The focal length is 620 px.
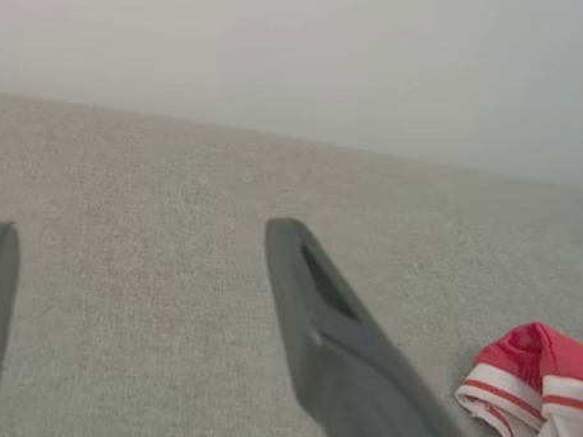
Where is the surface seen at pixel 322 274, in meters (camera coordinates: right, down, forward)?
(0.004, 0.008, 0.092)

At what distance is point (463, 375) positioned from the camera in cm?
30.6

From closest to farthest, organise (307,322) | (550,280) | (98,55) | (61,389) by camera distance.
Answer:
(307,322)
(61,389)
(550,280)
(98,55)

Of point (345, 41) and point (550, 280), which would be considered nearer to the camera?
point (550, 280)

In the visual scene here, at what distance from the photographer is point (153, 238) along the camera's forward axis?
0.329 m

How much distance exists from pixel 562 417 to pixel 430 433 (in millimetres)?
234

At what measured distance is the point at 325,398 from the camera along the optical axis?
0.269 ft

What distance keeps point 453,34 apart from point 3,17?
449 millimetres

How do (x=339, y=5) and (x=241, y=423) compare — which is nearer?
(x=241, y=423)

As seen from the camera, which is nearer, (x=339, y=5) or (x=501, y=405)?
(x=501, y=405)

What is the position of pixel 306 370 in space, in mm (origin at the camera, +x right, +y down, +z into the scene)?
(1, 19, 86)

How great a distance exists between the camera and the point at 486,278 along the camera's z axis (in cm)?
36.3

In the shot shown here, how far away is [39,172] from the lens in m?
0.357

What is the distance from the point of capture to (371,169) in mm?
431

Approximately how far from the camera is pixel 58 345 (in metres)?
0.264

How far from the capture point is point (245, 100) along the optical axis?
0.650 meters

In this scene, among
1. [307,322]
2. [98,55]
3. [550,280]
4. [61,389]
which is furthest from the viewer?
[98,55]

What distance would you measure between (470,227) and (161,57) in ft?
1.141

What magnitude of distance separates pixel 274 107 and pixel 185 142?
0.859ft

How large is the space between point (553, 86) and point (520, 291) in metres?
0.432

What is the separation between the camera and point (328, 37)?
628mm

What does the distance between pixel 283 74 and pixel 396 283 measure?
35.3 centimetres

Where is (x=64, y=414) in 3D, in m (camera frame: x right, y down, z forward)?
(-0.088, 0.078, 0.241)
